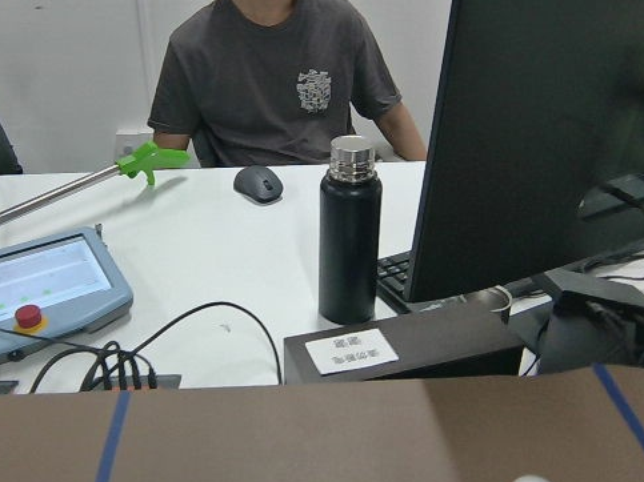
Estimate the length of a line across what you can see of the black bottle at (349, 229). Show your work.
True size ≈ 6.4 cm
Opposite edges: (321, 229), (378, 230)
Size in pixels = √((378 - 321)² + (230 - 229)²) = 57 px
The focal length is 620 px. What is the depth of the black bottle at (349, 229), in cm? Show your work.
Distance from the camera = focal length × true size / size in pixels = 620 × 6.4 / 57 = 69.6 cm
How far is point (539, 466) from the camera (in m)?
0.438
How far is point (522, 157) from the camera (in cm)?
51.5
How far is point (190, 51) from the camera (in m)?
1.323
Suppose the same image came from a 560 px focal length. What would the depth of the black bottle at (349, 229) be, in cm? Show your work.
Distance from the camera = focal length × true size / size in pixels = 560 × 6.4 / 57 = 62.9 cm
